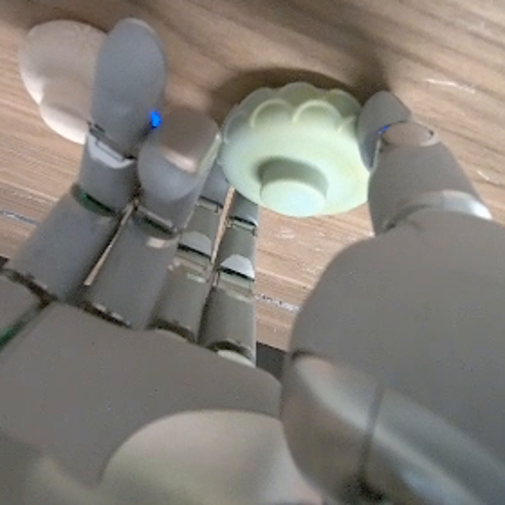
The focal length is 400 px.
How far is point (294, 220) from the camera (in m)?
0.233
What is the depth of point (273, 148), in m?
0.130
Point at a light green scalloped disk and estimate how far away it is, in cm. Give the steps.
Pixel: (293, 152)
Opposite edges: (284, 88), (300, 217)
Size in pixels = √((300 − 284)² + (217 − 88)²) = 130 px
Real size ≈ 4.1 cm
Depth = focal length × real size ÷ size in pixels = 400 × 4.1 ÷ 130 = 12.6 cm
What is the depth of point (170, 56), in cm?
14.7
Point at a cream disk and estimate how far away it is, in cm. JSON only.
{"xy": [55, 76], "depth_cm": 14.6}
